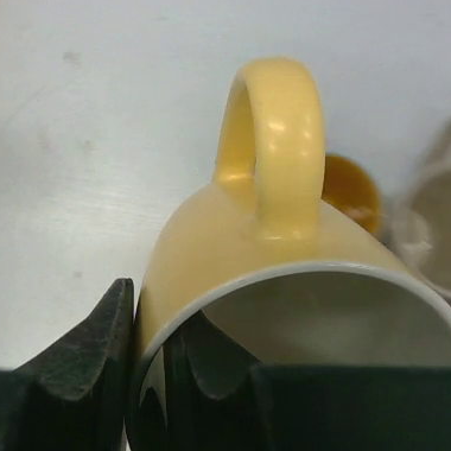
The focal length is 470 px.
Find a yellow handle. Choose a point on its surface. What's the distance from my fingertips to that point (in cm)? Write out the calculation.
Where the fingertips would meet: pixel (148, 290), depth ≈ 14.9 cm
Yellow handle: pixel (272, 131), depth ≈ 9.5 cm
Forward = object depth - fingertip depth = 9.5 - 14.9 = -5.4 cm
Right of the fingertips ≈ 2.6 cm
Down from the fingertips ≈ -3.9 cm
Straight-line distance = sqrt(forward^2 + right^2 + down^2) = sqrt((-5.4)^2 + 2.6^2 + (-3.9)^2) = 7.2 cm
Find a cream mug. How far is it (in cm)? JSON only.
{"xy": [270, 243], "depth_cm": 10.2}
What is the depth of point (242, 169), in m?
0.156
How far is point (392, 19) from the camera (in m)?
0.453
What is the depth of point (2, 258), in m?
0.473
